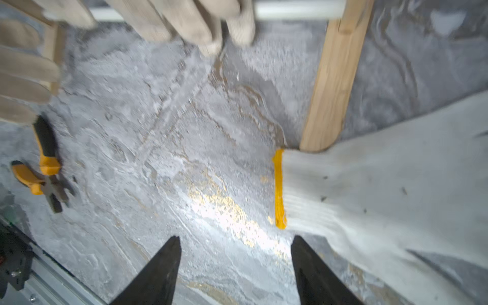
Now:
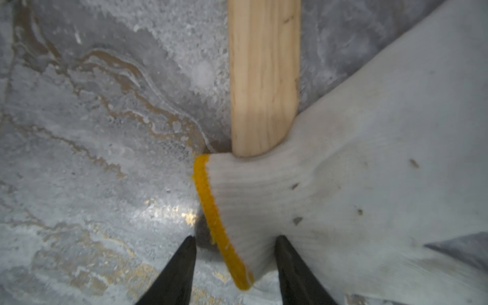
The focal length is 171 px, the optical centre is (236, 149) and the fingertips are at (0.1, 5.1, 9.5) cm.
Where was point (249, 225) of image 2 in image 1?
[296, 191]
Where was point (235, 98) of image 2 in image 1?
[307, 122]
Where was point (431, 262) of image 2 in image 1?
[410, 262]
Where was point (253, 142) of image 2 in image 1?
[311, 144]
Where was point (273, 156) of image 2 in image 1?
[320, 154]
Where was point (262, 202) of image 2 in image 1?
[306, 180]
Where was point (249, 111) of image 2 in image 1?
[313, 129]
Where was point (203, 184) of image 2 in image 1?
[278, 163]
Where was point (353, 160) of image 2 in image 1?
[364, 176]
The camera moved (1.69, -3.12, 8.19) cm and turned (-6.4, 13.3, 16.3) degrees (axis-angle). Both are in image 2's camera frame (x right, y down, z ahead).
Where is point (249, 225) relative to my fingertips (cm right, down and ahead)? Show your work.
In image 1: (296, 191)
Lens distortion: small
With the camera's turn undone = (296, 191) rotated by (6.4, -13.3, -16.3) degrees = (260, 158)
Shift in y = 158 - 225 = -67 px
Pixels from centre = 158 - 149 = 9 px
Depth = (focal length * move down - pixels from centre * move ahead) / shift = (171 * (-3.12) - 9 * 8.19) / (-67) = (-533.52 - 73.71) / (-67) = -607.23 / (-67) = 9.1 cm
Right of the camera ~ 0.7 cm
Down from the camera ~ 3.8 cm
From the fingertips = (right, down, depth) - fingertips = (0.7, 3.8, 9.1) - (0.1, 5.1, 9.5) = (0.6, -1.3, -0.4) cm
Would closing now pinch that exact spot? maybe
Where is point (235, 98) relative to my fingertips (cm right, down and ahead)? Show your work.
In image 1: (307, 122)
Lens distortion: small
With the camera's turn undone = (307, 122) rotated by (6.4, -13.3, -16.3) degrees = (253, 91)
Shift in x = 253 - 235 = 18 px
Pixels from centre = 253 - 236 = 17 px
Depth = (focal length * move right - pixels from centre * move ahead) / shift = (171 * 1.69 - 17 * 8.19) / 18 = (288.99 - 139.23) / 18 = 149.76 / 18 = 8.3 cm
Right of the camera ~ 0.0 cm
Down from the camera ~ -2.3 cm
From the fingertips = (right, down, depth) - fingertips = (0.0, -2.3, 8.3) - (0.1, 5.1, 9.5) = (-0.1, -7.4, -1.2) cm
Would closing now pinch that exact spot? no
